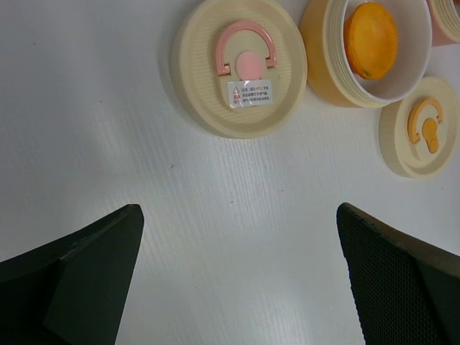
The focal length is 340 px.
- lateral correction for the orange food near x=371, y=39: right
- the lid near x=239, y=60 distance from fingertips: 15 centimeters
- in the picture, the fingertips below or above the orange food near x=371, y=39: below
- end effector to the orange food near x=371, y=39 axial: 20 centimeters
